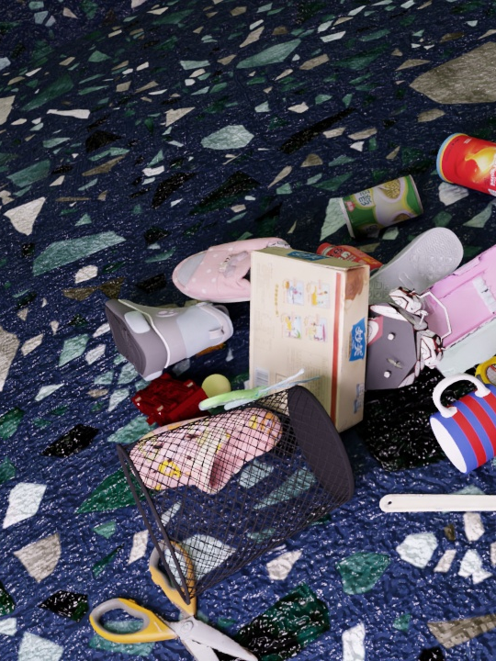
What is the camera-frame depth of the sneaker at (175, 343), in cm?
126.3
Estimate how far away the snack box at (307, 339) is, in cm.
105.9
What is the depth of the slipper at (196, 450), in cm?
104.0
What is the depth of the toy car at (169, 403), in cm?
114.1
